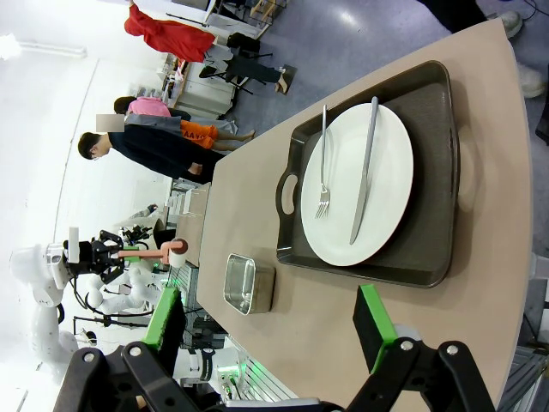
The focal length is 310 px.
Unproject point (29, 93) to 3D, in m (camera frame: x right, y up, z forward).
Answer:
(-3.829, 1.826, 3.507)

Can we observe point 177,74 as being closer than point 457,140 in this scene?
No

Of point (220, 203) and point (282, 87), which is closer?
point (220, 203)

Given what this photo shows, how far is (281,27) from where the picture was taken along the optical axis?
323.1cm

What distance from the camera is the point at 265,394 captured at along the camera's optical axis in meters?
0.894

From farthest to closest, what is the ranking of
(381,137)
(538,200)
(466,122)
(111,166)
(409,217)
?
(111,166)
(538,200)
(381,137)
(409,217)
(466,122)

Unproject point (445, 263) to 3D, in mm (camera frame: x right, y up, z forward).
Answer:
(186, -57, 305)

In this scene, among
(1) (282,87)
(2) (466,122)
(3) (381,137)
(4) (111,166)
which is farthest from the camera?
(4) (111,166)

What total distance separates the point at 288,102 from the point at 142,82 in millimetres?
2984

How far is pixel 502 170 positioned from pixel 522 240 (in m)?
0.080

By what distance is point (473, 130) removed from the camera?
1.018ft

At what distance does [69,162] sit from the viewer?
386.7 centimetres

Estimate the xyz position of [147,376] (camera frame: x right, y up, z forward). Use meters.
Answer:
(-0.041, -0.053, 0.084)

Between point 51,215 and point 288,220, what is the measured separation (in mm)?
4505

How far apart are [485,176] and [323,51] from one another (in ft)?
7.860

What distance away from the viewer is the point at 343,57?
2.049m

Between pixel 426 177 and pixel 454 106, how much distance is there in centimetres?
10.2

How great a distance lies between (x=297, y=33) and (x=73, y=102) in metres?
3.494

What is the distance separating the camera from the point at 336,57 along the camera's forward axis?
6.992 feet

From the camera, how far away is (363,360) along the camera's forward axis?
40.3 cm

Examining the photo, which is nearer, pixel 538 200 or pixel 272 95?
pixel 538 200

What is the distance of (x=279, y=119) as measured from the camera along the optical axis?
9.376 ft

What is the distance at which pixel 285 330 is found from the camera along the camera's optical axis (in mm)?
602
